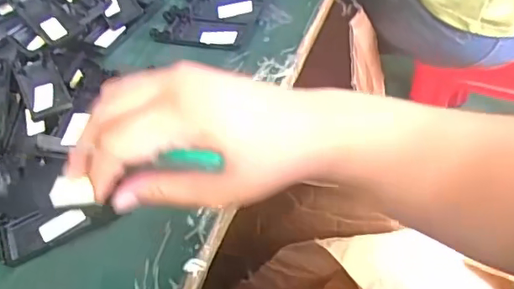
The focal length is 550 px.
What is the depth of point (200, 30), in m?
0.549
